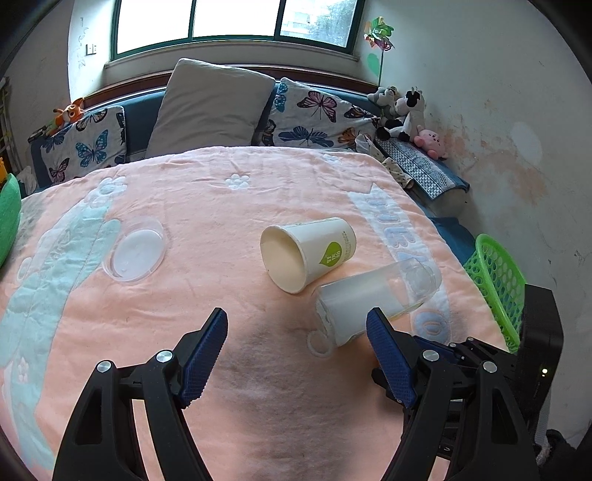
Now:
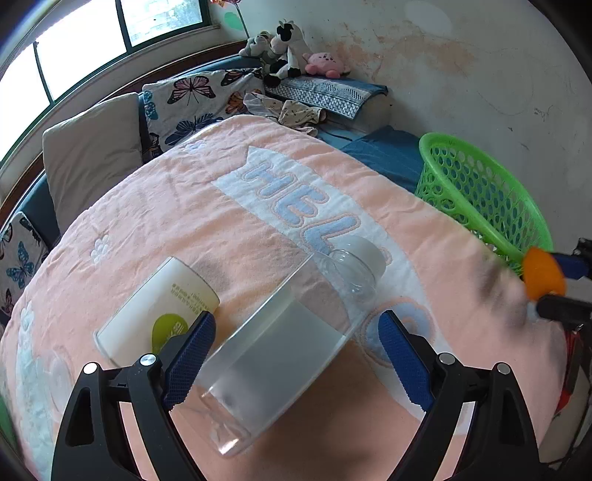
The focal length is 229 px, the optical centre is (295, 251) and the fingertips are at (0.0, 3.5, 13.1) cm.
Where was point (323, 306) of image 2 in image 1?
[399, 292]
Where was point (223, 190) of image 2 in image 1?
[353, 201]
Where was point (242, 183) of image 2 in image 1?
[366, 204]
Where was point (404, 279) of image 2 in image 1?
[442, 303]
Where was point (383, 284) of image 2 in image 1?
[431, 299]
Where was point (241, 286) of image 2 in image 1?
[356, 259]
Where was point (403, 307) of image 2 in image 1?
[437, 316]
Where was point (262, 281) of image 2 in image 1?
[369, 263]
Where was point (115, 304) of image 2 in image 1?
[250, 224]
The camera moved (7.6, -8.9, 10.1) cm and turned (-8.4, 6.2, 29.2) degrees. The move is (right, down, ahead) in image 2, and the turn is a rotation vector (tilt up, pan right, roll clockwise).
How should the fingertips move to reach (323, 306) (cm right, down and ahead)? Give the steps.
Match in image 1: (399, 292)
Lens distortion: small
With the camera's turn undone = (399, 292) rotated by (8.4, -6.2, -29.2) degrees = (370, 211)
Disparity in y = 211 - 306 = -95 px
Pixels from centre = 211 - 251 = -40 px
Depth = (focal length * move down - pixels from centre * move ahead) / disparity = (229 * (-8.9) - (-40) * 10.1) / (-95) = (-2038.1 - (-404)) / (-95) = -1634.1 / (-95) = 17.2 cm
Right of the camera = (x - centre x) * depth / focal length = (323 - 295) * 17.2 / 229 = 2.1 cm
Down from the camera = (y - centre y) * depth / focal length = (306 - 251) * 17.2 / 229 = 4.1 cm
Offset = (right, down, depth) - fingertips = (2.1, 4.1, 17.2) - (0.0, 3.5, 13.1) = (2.1, 0.6, 4.1) cm
Would the fingertips close on that exact spot? no
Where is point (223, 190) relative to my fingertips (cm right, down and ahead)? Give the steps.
Match in image 1: (353, 201)
Lens distortion: too large to triangulate
Depth by eye ≈ 24.9 cm
Right of the camera ≈ -8.3 cm
Down from the camera ≈ -7.1 cm
Offset = (right, down, depth) - fingertips = (-8.3, -7.1, 24.9) - (0.0, 3.5, 13.1) = (-8.3, -10.6, 11.8) cm
Would the fingertips close on that exact spot? no
